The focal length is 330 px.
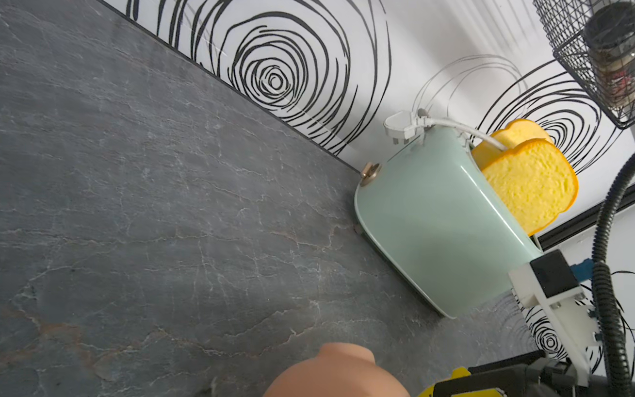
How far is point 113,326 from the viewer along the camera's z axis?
0.21m

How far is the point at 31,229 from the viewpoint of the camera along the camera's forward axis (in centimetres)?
21.1

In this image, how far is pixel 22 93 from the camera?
0.25 m

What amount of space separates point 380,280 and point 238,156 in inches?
8.49

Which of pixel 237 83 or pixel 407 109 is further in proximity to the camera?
pixel 407 109

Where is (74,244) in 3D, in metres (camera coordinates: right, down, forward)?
(-0.141, 0.026, 0.219)

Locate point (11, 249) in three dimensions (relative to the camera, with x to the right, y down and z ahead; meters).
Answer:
(-0.157, 0.026, 0.200)

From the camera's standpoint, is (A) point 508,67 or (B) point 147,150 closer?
(B) point 147,150

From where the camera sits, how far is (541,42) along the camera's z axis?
441mm

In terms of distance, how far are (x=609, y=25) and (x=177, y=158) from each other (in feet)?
1.27

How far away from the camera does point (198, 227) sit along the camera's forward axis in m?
0.28

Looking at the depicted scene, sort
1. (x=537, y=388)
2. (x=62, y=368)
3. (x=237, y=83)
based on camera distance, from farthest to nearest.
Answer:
(x=237, y=83) → (x=62, y=368) → (x=537, y=388)

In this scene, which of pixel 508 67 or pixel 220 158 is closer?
pixel 220 158

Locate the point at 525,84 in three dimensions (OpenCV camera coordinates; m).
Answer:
(0.337, -0.173, 0.484)

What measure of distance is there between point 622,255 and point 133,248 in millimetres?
925

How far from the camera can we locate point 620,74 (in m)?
0.27

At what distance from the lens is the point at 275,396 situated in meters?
0.17

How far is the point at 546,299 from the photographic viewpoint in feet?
0.73

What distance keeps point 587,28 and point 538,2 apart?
0.580 ft

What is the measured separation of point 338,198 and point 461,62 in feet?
0.86

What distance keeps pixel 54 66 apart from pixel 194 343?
0.22 metres

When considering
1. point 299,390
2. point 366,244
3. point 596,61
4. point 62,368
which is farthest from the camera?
point 366,244

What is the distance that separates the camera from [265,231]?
12.76 inches
